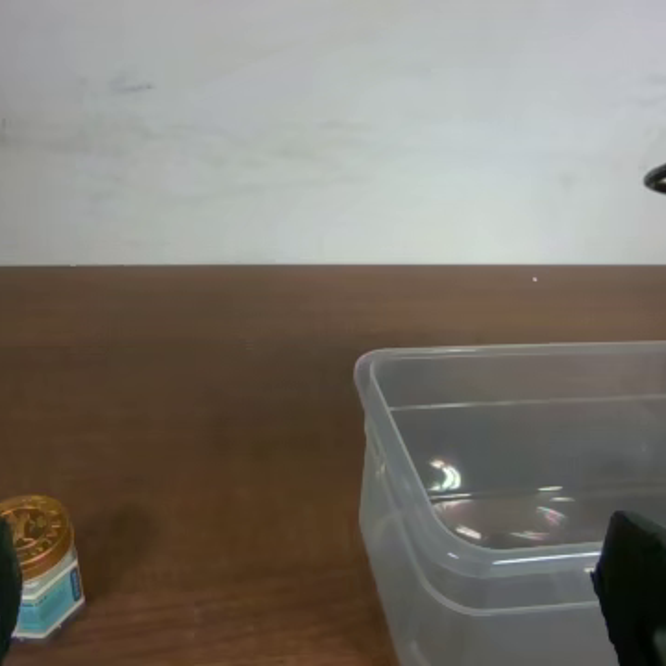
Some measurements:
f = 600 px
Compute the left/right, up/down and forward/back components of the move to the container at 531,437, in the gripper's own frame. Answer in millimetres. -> The TCP reaches the container at 531,437 after a tool-frame translation of 121 millimetres to the right, 126 millimetres down and 203 millimetres forward.
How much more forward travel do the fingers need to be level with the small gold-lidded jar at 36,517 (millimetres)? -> Roughly 119 millimetres.
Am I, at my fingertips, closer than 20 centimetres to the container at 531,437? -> No.
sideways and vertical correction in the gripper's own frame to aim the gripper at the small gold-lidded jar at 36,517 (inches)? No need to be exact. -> Shift 5 inches to the left and 4 inches down.
